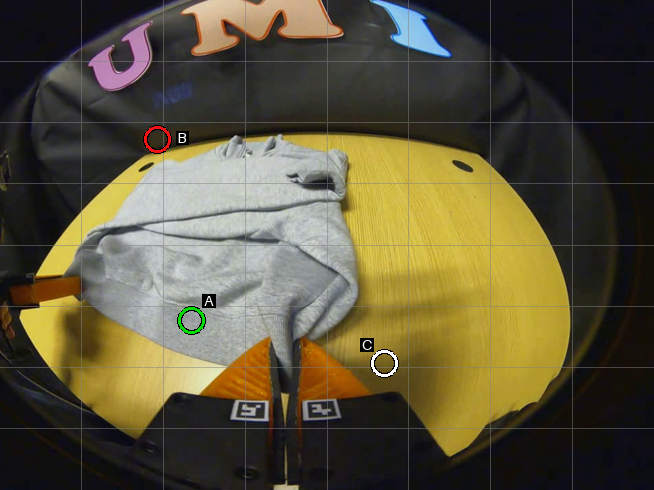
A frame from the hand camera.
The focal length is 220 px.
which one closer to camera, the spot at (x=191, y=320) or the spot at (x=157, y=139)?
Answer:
the spot at (x=191, y=320)
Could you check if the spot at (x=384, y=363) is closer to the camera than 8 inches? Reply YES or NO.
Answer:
YES
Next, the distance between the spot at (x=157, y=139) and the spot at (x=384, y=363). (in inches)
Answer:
30.8 inches
